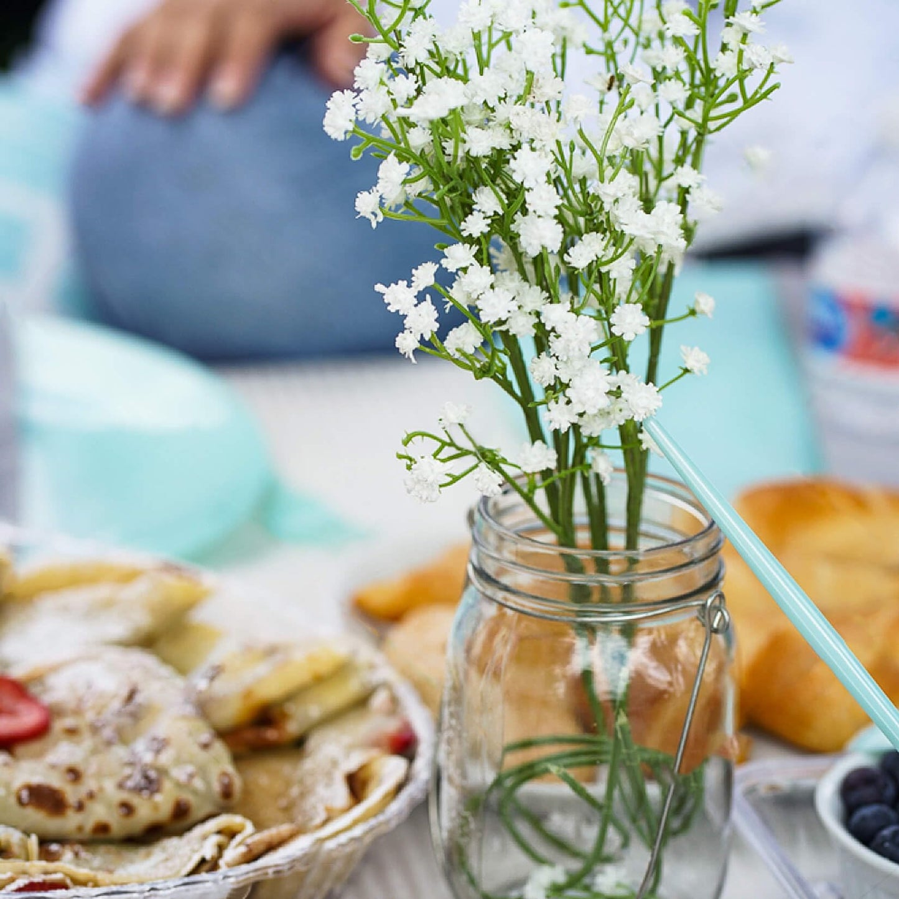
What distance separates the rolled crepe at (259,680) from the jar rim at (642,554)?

Approximately 0.146 m.

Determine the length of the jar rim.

0.067 m end to end.

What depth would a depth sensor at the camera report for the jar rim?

Maybe 0.507 m.

